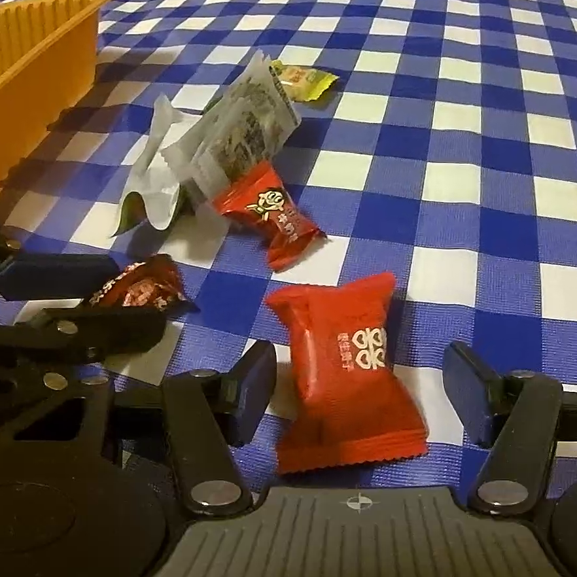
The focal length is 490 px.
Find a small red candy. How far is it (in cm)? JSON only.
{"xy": [272, 214], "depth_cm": 19.4}
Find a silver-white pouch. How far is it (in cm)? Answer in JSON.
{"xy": [157, 169], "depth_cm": 21.0}
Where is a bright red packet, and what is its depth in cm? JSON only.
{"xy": [347, 371], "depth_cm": 13.5}
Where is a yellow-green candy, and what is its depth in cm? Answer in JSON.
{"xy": [305, 80], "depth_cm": 28.1}
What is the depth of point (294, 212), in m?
0.201
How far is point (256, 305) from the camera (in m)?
0.189
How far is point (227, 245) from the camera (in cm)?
21.0
